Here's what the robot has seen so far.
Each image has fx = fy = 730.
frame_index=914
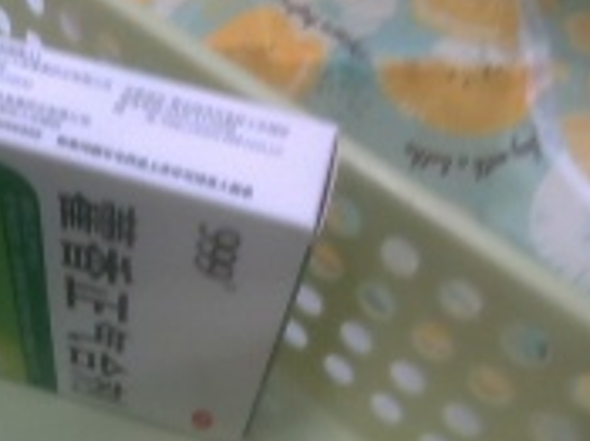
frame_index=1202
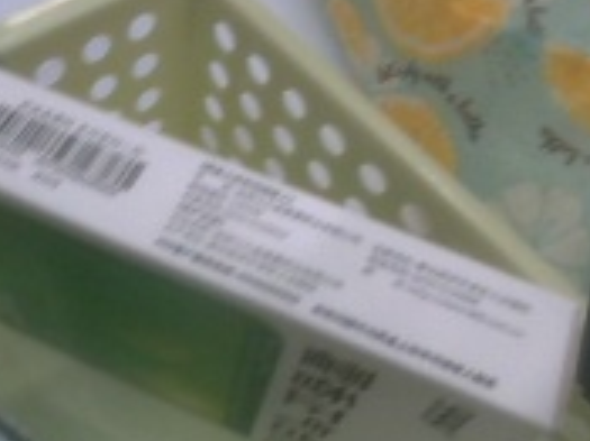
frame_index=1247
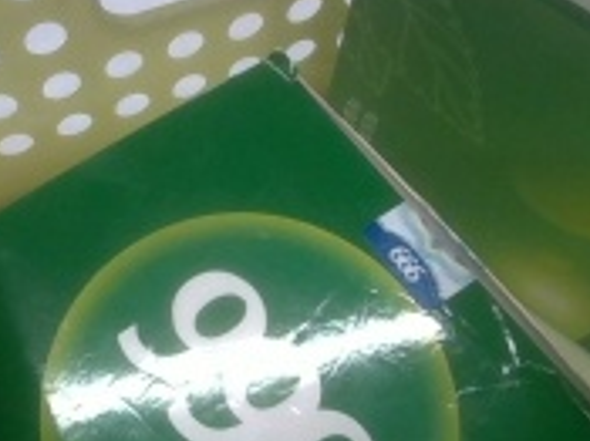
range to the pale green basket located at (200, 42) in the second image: 21.7 centimeters
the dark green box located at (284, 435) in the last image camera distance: 9.5 centimeters
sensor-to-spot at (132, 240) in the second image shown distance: 14.3 centimeters
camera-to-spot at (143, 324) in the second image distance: 17.2 centimeters
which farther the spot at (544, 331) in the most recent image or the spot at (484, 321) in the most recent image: The spot at (544, 331) in the most recent image
